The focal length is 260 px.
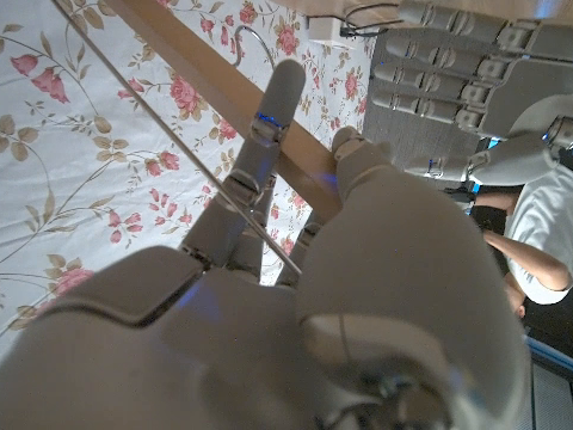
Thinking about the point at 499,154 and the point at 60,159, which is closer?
the point at 499,154

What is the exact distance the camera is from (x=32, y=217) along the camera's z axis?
39.1 cm

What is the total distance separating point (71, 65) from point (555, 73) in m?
0.54

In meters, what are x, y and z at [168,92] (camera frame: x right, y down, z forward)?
(-0.199, -0.192, 0.471)

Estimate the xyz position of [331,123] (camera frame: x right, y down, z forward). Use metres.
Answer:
(0.150, -0.276, 0.874)

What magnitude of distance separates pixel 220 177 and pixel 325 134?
1.359 feet

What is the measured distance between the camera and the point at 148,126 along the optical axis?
1.521ft

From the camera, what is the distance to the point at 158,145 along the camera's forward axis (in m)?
0.48

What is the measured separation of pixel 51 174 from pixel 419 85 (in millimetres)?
487

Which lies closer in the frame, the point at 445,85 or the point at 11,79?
the point at 445,85

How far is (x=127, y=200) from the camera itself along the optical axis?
18.65 inches

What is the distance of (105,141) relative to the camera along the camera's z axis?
0.42 m

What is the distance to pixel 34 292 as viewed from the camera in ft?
1.36

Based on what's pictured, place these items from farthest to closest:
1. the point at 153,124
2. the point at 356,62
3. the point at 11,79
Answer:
the point at 356,62, the point at 153,124, the point at 11,79

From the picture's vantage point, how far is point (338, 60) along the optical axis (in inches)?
32.09

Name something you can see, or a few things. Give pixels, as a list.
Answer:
- person [540,239]
- strip [199,72]

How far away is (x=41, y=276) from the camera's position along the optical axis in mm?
418

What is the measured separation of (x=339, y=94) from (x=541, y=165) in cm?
72.3
